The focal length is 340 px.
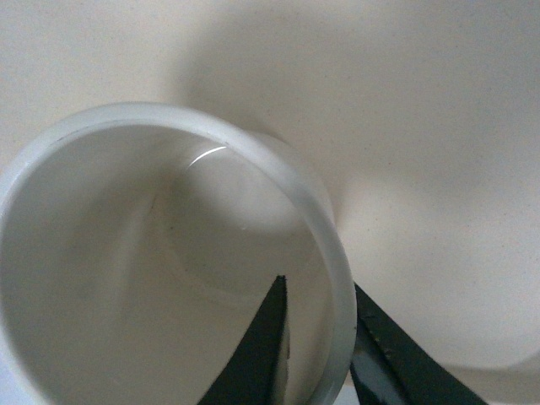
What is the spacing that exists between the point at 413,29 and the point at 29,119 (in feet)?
0.632

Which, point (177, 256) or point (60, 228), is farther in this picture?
point (177, 256)

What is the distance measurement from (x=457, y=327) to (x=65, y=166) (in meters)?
0.176

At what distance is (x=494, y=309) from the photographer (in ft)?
0.519

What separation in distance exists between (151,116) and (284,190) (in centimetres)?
3.1

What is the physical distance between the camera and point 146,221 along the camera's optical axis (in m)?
0.149

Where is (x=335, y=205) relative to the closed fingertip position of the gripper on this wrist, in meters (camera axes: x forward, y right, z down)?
(0.057, 0.023, -0.023)

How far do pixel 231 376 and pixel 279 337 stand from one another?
0.014m

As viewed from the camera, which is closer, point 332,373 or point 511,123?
point 332,373

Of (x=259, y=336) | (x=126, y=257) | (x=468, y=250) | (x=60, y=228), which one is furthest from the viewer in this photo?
(x=468, y=250)

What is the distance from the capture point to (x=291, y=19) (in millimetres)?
147

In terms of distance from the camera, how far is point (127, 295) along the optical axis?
125 millimetres

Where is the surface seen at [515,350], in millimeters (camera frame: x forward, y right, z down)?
(159, 117, 69)

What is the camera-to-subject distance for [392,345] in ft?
0.225

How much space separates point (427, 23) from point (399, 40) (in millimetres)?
13

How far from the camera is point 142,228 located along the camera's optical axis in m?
0.146

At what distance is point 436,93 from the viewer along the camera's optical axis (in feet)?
0.476

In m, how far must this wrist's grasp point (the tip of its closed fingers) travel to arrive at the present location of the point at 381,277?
0.077

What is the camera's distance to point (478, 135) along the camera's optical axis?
146mm

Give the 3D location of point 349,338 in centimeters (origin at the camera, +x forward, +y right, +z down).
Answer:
(7.6, 1.8, 3.0)

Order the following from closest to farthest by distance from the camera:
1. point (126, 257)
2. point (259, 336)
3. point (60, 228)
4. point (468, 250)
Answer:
point (259, 336)
point (60, 228)
point (126, 257)
point (468, 250)

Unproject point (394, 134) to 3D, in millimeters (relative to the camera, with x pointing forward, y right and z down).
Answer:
(150, 55, -32)

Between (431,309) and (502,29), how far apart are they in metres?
0.127

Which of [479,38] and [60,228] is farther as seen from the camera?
[479,38]

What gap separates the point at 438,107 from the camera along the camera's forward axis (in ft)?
0.479

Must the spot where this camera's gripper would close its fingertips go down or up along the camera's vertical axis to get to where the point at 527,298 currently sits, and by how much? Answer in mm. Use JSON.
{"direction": "down", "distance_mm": 20}

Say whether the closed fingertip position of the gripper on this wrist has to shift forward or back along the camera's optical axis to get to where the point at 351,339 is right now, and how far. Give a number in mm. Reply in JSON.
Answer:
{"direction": "back", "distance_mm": 24}
